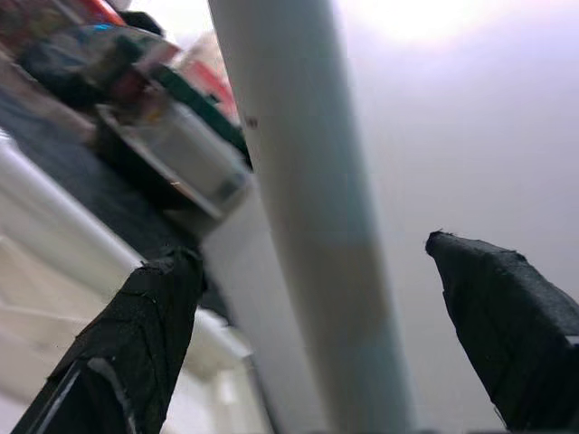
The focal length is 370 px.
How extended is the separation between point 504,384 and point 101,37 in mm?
1067

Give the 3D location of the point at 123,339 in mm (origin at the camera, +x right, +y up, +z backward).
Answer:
(-30, -21, -64)

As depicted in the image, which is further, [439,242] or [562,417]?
[439,242]

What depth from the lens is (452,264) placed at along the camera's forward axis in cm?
9.5

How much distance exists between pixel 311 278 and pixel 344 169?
0.097ft

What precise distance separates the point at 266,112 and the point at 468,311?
0.07m

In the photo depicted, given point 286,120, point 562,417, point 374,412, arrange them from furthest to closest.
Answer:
point 374,412 > point 286,120 > point 562,417

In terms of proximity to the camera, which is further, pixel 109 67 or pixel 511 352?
pixel 109 67

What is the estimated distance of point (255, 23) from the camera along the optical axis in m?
0.08

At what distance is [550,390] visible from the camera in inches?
2.46

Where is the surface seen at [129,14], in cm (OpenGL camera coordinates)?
(-44.9, 54.4, -100.4)

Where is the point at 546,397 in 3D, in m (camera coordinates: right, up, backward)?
(0.042, -0.030, -0.063)

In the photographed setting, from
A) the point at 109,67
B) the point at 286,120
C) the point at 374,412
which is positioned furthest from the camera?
the point at 109,67

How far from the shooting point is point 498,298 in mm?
77

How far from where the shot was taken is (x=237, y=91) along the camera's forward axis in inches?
3.51

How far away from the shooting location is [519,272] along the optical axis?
0.246ft

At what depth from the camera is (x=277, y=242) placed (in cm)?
10.1

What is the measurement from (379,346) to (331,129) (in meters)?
0.06

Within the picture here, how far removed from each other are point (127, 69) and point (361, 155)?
3.107 feet

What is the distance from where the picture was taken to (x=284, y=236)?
3.82 inches

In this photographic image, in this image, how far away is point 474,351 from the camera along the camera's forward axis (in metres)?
0.09

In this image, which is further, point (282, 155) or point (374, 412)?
point (374, 412)
